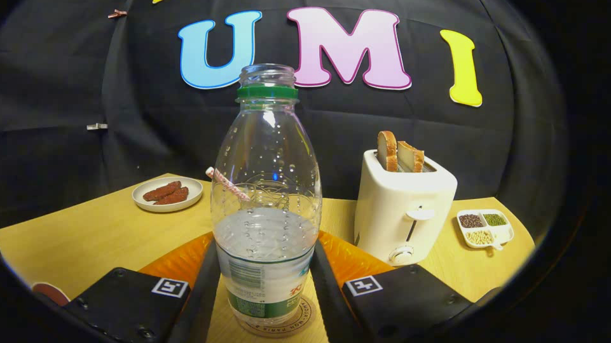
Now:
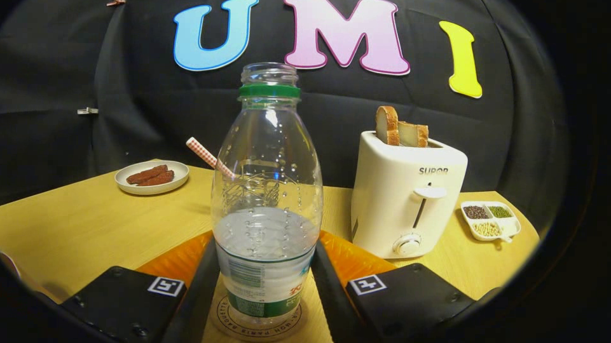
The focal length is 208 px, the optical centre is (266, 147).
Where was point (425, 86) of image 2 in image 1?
[426, 98]
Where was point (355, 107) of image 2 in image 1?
[358, 123]
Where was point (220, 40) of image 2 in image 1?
[226, 57]
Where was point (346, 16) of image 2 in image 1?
[349, 31]
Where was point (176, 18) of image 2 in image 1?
[180, 33]
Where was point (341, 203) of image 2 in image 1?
[345, 215]
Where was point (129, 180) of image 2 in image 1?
[145, 197]
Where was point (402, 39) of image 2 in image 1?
[404, 51]
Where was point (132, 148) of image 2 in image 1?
[143, 163]
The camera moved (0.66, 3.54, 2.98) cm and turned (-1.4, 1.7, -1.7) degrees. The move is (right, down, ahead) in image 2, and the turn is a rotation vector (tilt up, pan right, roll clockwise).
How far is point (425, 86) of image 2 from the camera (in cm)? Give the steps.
Match in image 1: (426, 98)
Lens distortion: too large to triangulate
Depth ≈ 40.0 cm
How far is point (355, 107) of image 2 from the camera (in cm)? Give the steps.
Match in image 1: (358, 123)
Lens distortion: too large to triangulate
Depth ≈ 47.3 cm
